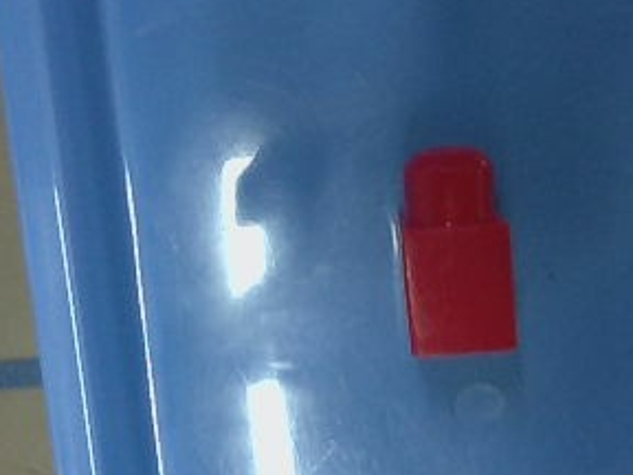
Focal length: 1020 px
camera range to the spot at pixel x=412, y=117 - 12.4 inches.
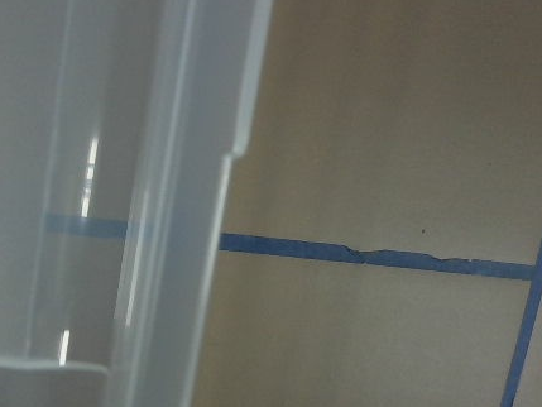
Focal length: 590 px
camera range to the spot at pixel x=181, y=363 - 12.9 inches.
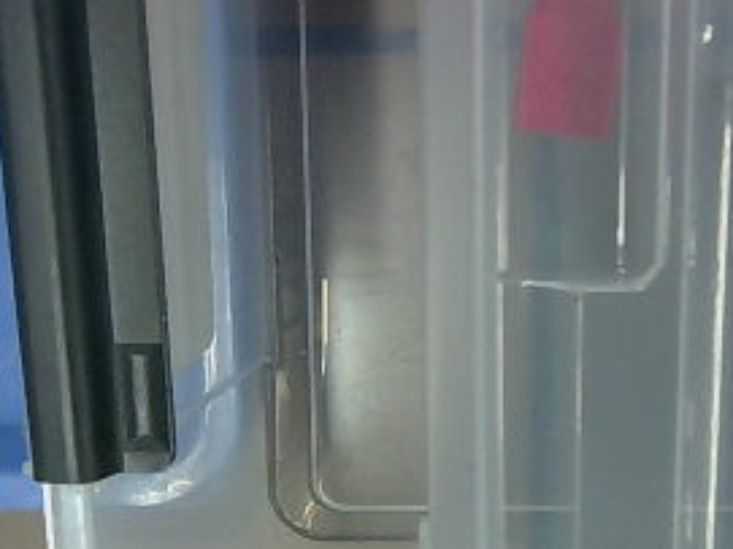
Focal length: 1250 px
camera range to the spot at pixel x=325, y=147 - 17.7 inches.
